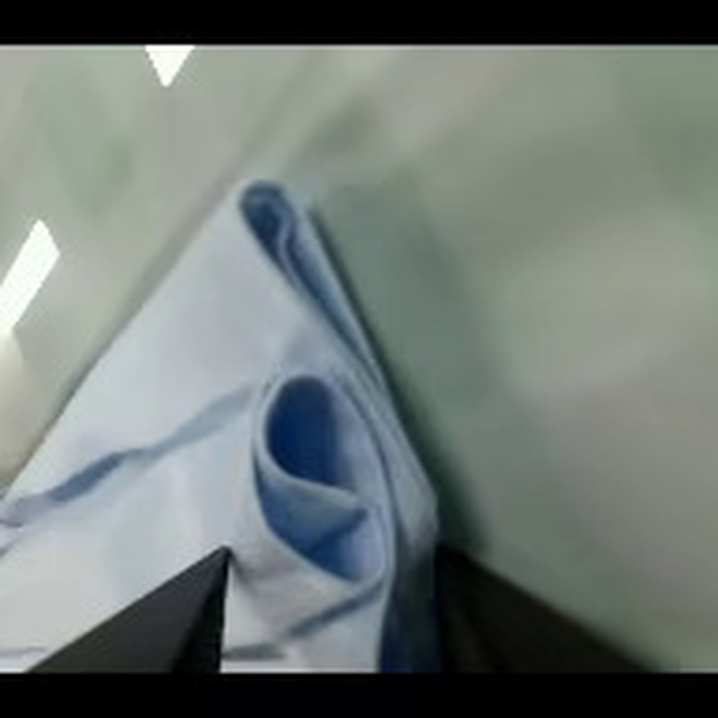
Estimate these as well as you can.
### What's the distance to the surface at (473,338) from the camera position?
Around 15.2 centimeters.

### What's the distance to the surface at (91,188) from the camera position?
Around 22.6 centimeters.

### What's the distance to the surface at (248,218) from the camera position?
Around 18.0 centimeters.

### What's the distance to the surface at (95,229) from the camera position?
Around 23.3 centimeters.

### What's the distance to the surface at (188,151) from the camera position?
Around 19.1 centimeters.

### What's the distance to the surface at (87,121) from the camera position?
Around 21.6 centimeters.

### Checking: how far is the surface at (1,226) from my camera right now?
Somewhere near 27.4 centimeters.

